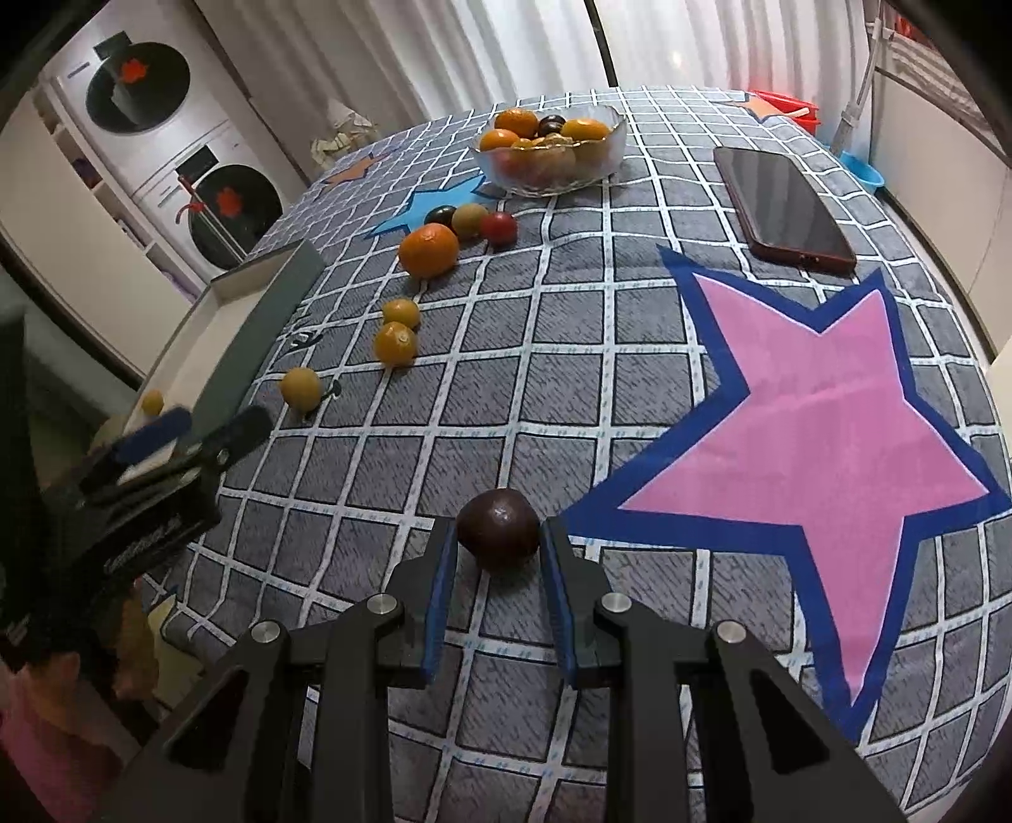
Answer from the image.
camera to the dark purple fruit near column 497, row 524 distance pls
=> Depth: 0.119 meters.
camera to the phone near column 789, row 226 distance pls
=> Depth: 0.163 meters.
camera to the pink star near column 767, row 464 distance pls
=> Depth: 0.121 meters.
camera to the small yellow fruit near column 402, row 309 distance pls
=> Depth: 0.205 meters.
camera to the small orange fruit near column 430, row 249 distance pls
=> Depth: 0.216 meters.
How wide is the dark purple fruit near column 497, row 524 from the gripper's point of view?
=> roughly 0.025 meters
